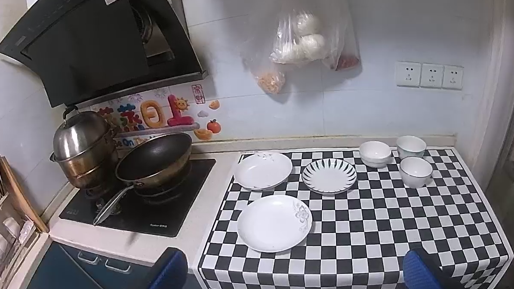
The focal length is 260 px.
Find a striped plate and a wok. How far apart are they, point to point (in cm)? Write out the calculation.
Striped plate: pixel (328, 176), depth ≈ 94.2 cm
Wok: pixel (154, 164), depth ≈ 99.5 cm
Gap in the image plane ≈ 71.1 cm
Depth gap = 99.5 - 94.2 = 5.3 cm
Straight-line distance = √(gap in the image plane² + depth gap²) = √(71.1² + 5.3²) = 71.3 cm
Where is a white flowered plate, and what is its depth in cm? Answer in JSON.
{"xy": [274, 222], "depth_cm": 79.9}
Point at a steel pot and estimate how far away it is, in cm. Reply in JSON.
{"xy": [84, 151], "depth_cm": 83.7}
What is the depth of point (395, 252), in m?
0.657
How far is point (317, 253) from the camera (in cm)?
69.1
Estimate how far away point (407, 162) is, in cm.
91.9
